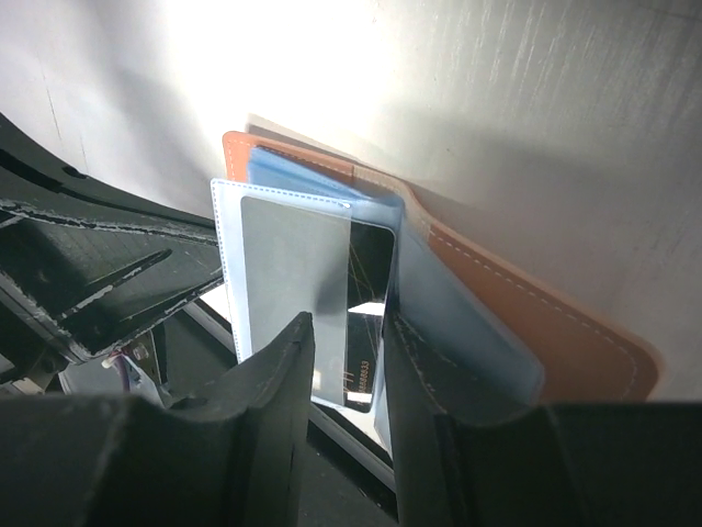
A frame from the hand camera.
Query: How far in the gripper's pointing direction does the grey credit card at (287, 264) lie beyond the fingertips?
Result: About 0.7in, forward only.
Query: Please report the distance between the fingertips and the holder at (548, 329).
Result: My estimate: 2.5in.
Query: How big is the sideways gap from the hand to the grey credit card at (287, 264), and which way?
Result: 0.9in to the left or so.
